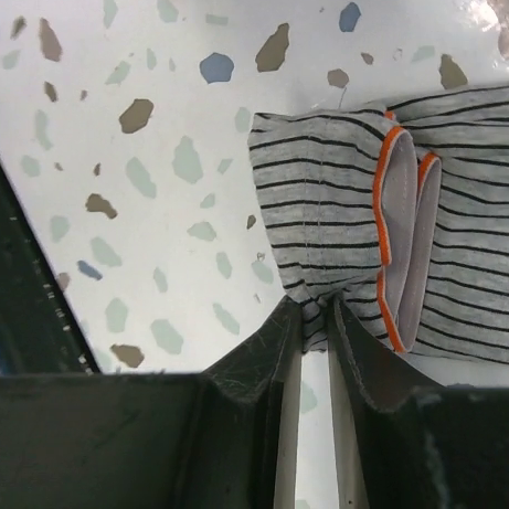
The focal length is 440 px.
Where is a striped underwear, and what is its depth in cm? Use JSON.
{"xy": [483, 222], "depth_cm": 14.2}
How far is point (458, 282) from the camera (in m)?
0.147
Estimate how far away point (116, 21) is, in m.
0.187
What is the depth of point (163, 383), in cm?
3.4
